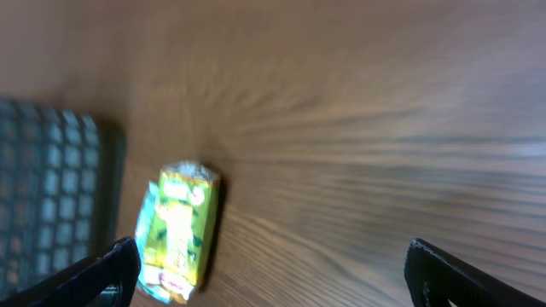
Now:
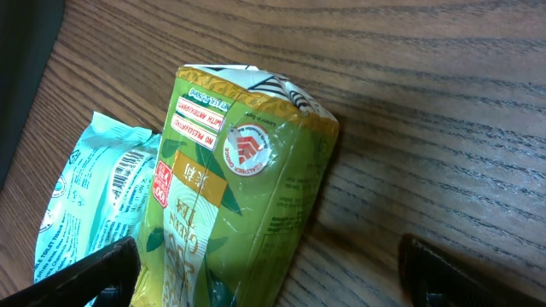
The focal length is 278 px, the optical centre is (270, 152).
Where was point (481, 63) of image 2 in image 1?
[253, 141]
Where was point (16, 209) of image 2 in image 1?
hidden
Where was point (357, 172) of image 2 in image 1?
[230, 188]
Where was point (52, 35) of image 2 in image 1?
[122, 157]
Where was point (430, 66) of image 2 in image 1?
[241, 144]
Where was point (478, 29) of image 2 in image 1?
[250, 129]
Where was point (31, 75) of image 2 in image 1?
[117, 178]
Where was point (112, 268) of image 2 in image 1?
on the gripper
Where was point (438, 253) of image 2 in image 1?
on the gripper
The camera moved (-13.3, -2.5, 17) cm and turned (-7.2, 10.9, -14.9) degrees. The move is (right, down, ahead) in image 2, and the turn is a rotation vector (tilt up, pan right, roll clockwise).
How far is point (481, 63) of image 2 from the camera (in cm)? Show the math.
Same point in image 1: (253, 141)
Lens distortion: small
Without the rotation = (253, 141) rotated by (7.2, -10.9, 14.9) degrees = (207, 94)
Shift in x = 207 − 481 = -274 px
Pixels from centre = 207 − 270 = -63 px
Depth = (focal length × move right − pixels from centre × move ahead) / shift = (278 × (-13.3) − (-63) × 17) / (-274) = (-3697.4 − (-1071)) / (-274) = -2626.4 / (-274) = 9.6 cm
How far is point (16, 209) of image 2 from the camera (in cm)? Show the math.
Same point in image 1: hidden, so can't triangulate
Estimated depth ≈ 21.4 cm
